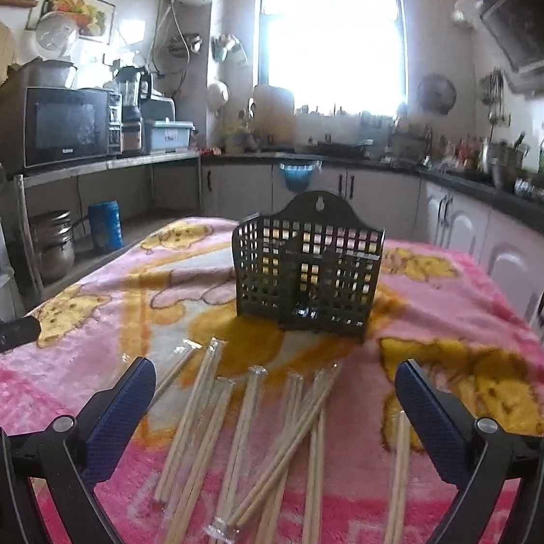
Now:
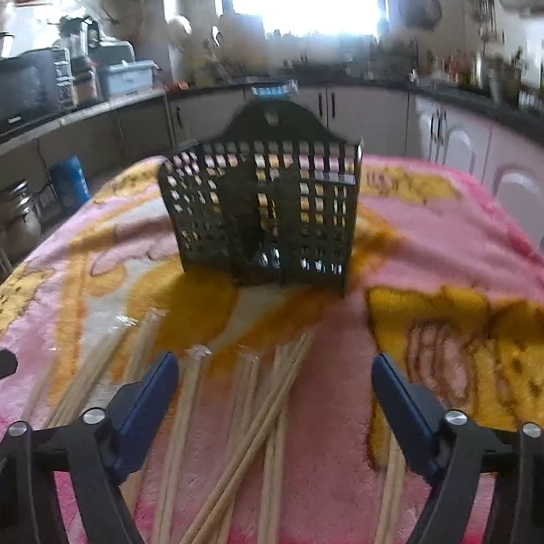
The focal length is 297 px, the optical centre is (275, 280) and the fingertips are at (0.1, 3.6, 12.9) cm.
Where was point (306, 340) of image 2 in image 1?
[338, 367]
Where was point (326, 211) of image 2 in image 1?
[355, 279]
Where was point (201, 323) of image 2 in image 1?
[254, 352]
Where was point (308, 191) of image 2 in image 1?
[341, 263]
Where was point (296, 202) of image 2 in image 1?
[332, 271]
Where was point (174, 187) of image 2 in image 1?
[242, 248]
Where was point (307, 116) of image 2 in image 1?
[346, 207]
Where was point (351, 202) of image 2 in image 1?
[374, 273]
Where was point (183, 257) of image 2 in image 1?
[238, 304]
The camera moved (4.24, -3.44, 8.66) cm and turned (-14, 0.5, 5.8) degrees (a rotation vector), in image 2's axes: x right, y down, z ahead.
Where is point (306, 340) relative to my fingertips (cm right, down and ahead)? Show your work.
In image 1: (338, 367)
Lens distortion: too large to triangulate
Depth ≈ 22.2 cm
Right of the camera = (x − centre x) × depth / focal length = (306 − 275) × 22.2 / 297 = 2.3 cm
Down from the camera = (y − centre y) × depth / focal length = (340 − 280) × 22.2 / 297 = 4.5 cm
Offset = (right, down, depth) − fingertips = (2.3, 4.5, 22.2) − (0.1, 3.6, 12.9) = (2.2, 0.9, 9.3) cm
If I closed now, would that point be between the fingertips? no
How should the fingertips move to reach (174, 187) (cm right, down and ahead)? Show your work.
In image 1: (242, 248)
Lens distortion: too large to triangulate
Depth ≈ 24.6 cm
Right of the camera ≈ -9.1 cm
Down from the camera ≈ -8.4 cm
Offset = (right, down, depth) − fingertips = (-9.1, -8.4, 24.6) − (0.1, 3.6, 12.9) = (-9.2, -12.0, 11.7) cm
If I closed now, would that point be between the fingertips? no
